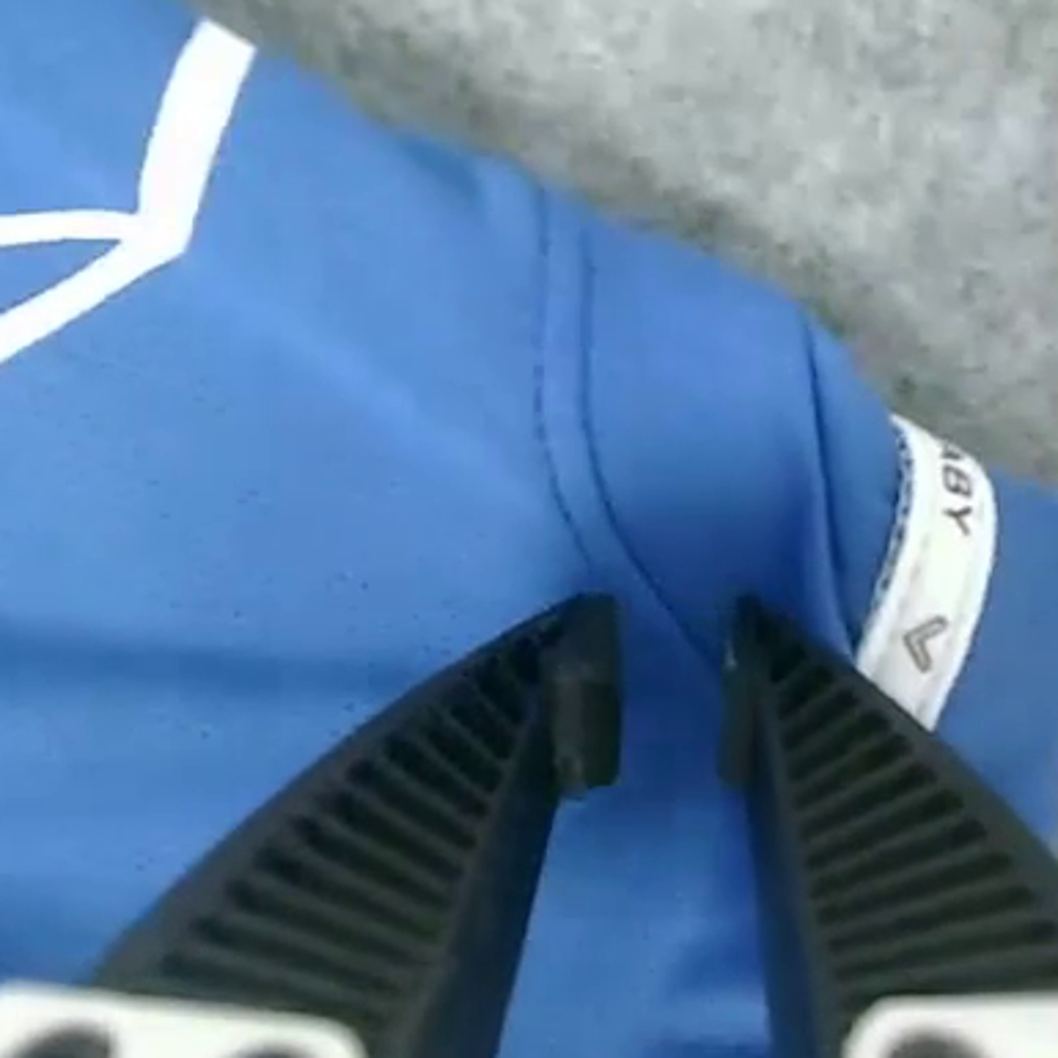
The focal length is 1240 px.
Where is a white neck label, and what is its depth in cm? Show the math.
Pixel: (930, 572)
Opposite edges: (882, 567), (988, 584)
Apparent size = √((988 − 882)² + (584 − 567)²) = 107 px
Physical size ≈ 1.1 cm
Distance = focal length × physical size / apparent size = 1240 × 1.1 / 107 = 12.7 cm
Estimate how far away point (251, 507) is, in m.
0.118
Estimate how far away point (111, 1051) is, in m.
0.070
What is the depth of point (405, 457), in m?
0.118
